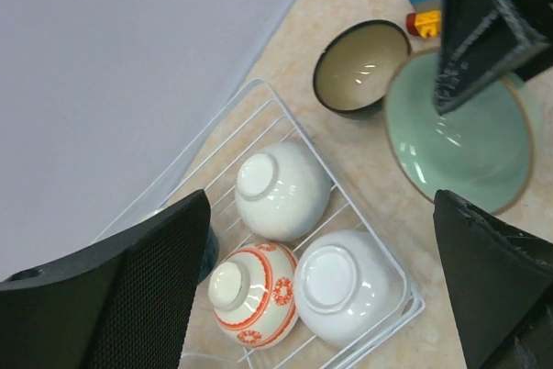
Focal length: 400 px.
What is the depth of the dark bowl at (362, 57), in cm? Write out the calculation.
Actual size ~ 12.0 cm
Edge pixels: (335, 112), (382, 20)
Apparent size = sqrt((382 - 335)**2 + (112 - 20)**2) = 103 px
Depth = focal length * actual size / apparent size = 400 * 12.0 / 103 = 46.6 cm
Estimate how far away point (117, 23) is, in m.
0.53
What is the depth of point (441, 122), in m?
0.30
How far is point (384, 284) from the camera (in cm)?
33.7
